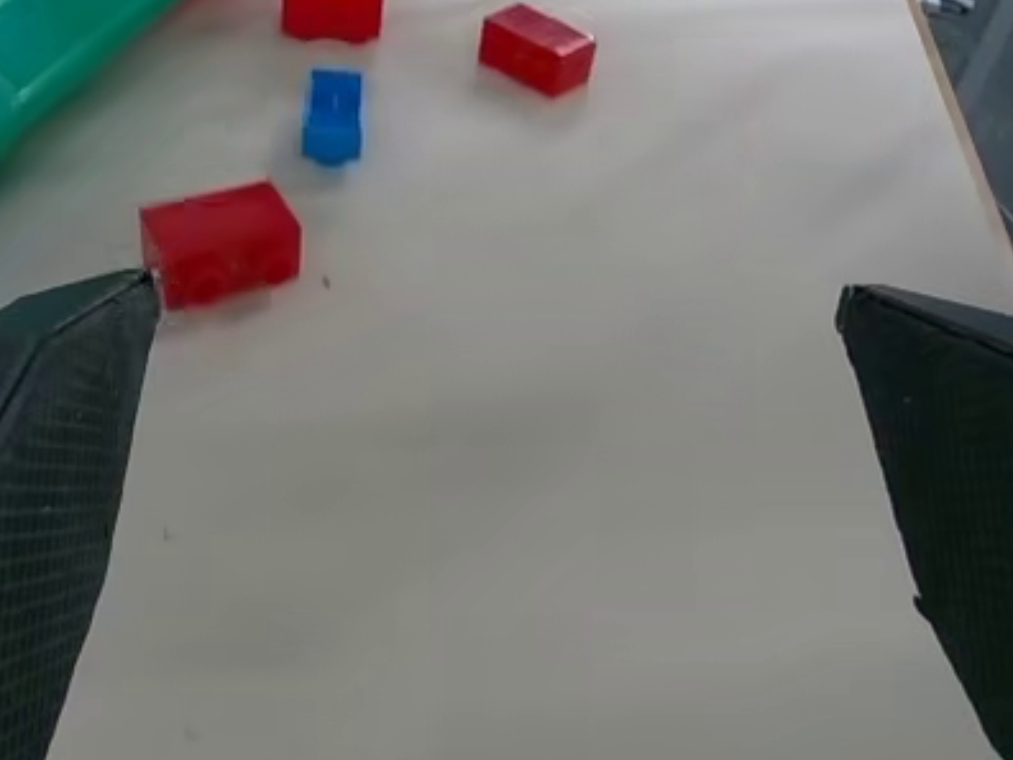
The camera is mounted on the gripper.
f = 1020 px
To sit at the horizontal centre of the frame, the blue block at <336, 88> should move right.
Vertical direction of the red block at <216, 244> from the blue block at <336, 88> in the frame: down
To be in the horizontal centre of the wrist-camera image, the red block at <216, 244> would need to be nudged to the right.
